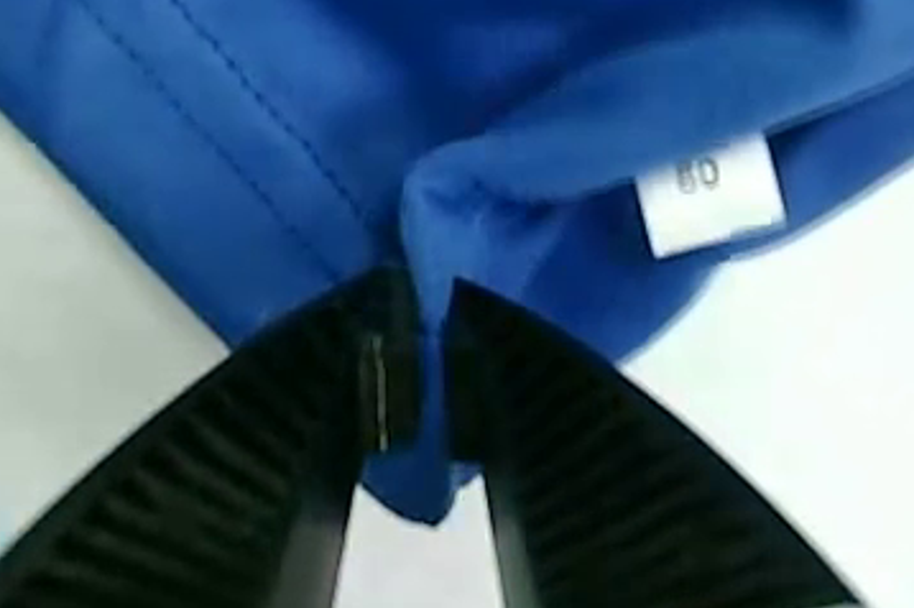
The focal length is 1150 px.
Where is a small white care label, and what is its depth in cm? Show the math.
Position in the image: (721, 195)
Edges: (644, 216), (777, 178)
Size in pixels = √((777 - 644)² + (216 - 178)²) = 138 px
Real size ≈ 1.5 cm
Distance = focal length · real size / size in pixels = 1150 · 1.5 / 138 = 12.5 cm
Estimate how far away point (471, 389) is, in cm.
11.5
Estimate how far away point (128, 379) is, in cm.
14.9
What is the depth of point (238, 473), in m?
0.10
